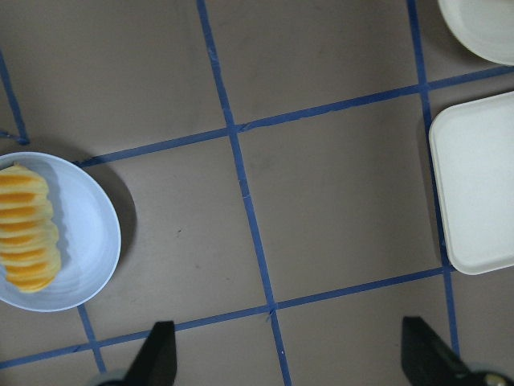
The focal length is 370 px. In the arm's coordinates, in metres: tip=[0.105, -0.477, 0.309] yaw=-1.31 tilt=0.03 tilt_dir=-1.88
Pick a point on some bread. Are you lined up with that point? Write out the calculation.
Bread: at (28, 228)
Spot straight below the gripper: (262, 207)
Gap right in the image ≈ -0.273 m
Gap up in the image ≈ -0.010 m
Image right, in the arm's axes = (cos(yaw), sin(yaw)) = (cos(-1.31), sin(-1.31)) = (0.258, -0.966)
Image up, in the arm's axes = (-sin(yaw), cos(yaw)) = (0.966, 0.258)
Move = gap right × image right + gap up × image up = -0.273 × (0.258, -0.966) + (-0.010) × (0.966, 0.258) = (-0.080, 0.261) m
Goal = tip + move = (0.105, -0.477) + (-0.080, 0.261) = (0.025, -0.216) m
Distance to move = √((-0.080)² + 0.261²) = 0.273 m
Lined up (within 0.02 m)? 0.273 ≥ 0.02, so no
